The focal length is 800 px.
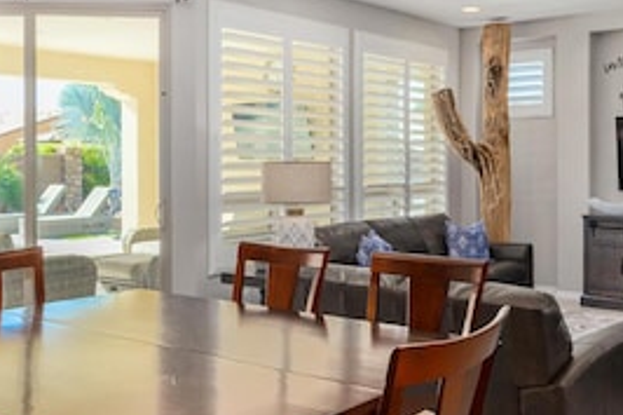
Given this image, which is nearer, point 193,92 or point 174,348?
point 174,348

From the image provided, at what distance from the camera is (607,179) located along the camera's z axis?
738cm

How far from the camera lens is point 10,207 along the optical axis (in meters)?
5.25

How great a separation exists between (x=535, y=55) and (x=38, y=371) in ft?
22.0

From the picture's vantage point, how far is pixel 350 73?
22.1 ft

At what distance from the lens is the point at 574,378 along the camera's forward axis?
10.2 ft

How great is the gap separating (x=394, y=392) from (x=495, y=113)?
6.19m

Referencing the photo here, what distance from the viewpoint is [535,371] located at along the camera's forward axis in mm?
3127

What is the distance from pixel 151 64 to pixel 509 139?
3.68m

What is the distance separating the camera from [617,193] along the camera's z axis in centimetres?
730

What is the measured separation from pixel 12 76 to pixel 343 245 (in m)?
2.46

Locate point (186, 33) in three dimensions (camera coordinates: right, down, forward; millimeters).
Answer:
(-826, -1160, 5272)

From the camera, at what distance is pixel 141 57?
5356 mm

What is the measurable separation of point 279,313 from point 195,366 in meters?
0.78

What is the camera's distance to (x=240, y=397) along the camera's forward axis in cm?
180

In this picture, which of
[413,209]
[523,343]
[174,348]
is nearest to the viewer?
[174,348]

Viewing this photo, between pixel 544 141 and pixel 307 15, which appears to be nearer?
pixel 307 15

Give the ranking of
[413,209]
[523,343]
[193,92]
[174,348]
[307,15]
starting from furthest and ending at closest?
[413,209], [307,15], [193,92], [523,343], [174,348]

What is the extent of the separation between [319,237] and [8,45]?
94.8 inches

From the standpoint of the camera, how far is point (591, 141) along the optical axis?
7.40m

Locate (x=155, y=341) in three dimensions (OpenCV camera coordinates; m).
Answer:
(-0.45, 0.38, 2.37)

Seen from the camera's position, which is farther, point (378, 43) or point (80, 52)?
point (378, 43)

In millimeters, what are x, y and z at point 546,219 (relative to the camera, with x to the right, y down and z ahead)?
(2364, 109, 7870)
